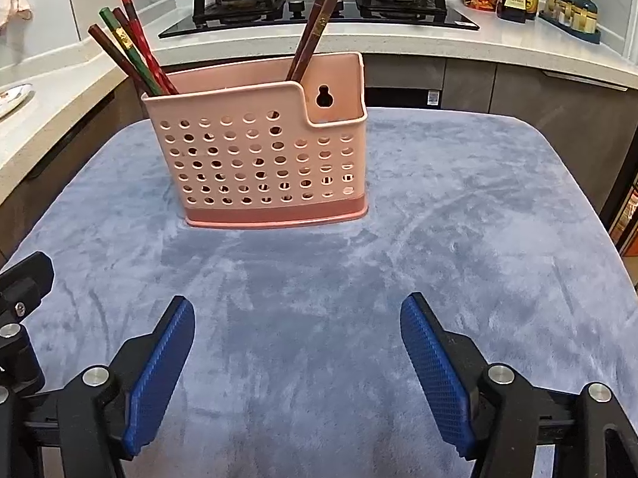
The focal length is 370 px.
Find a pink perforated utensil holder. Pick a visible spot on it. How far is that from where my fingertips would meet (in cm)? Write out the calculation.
Where the fingertips would meet: pixel (301, 311), depth ~ 12.9 cm
Pink perforated utensil holder: pixel (260, 149), depth ~ 30.5 cm
Forward = object depth - fingertip depth = 30.5 - 12.9 = 17.6 cm
Right of the fingertips ~ -3.3 cm
Down from the fingertips ~ -8.7 cm
Distance = sqrt(forward**2 + right**2 + down**2) = sqrt(17.6**2 + (-3.3)**2 + (-8.7)**2) = 19.9 cm
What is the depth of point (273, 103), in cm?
27.5
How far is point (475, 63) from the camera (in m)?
0.67
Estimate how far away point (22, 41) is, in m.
0.69
